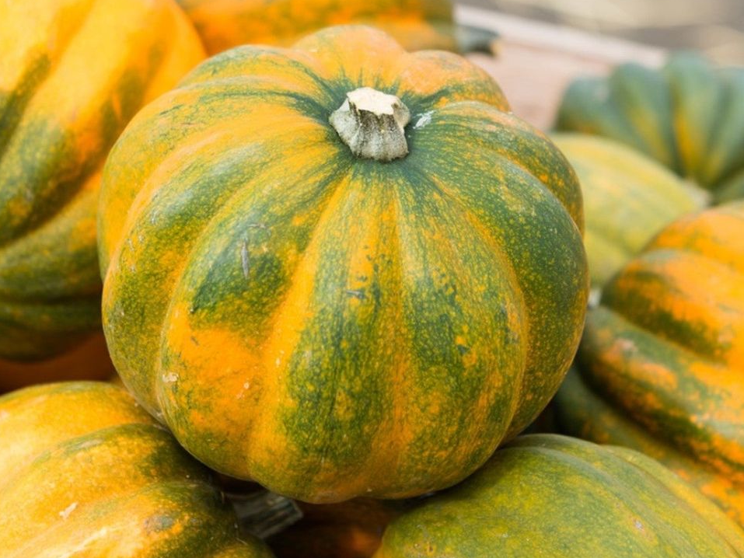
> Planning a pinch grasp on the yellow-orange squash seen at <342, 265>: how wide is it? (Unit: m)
0.13 m
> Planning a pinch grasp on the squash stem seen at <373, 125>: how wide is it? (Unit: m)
0.02 m
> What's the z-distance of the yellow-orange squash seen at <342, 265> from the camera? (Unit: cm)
39 cm
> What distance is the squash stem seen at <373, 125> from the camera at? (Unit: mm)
412 mm
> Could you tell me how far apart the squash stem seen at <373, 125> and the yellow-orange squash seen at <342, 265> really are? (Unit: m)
0.04 m
